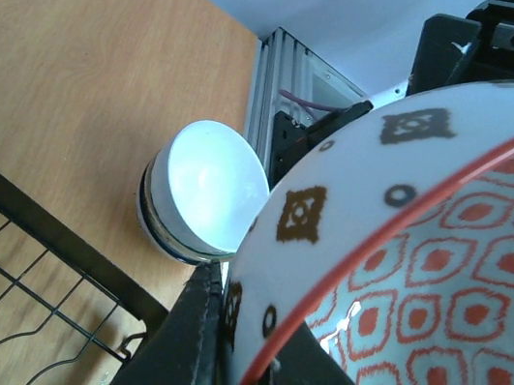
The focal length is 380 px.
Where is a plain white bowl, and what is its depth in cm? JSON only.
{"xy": [209, 186], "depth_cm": 33.8}
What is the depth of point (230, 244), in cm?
32.1
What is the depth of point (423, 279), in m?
0.123
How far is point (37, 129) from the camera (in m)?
0.353
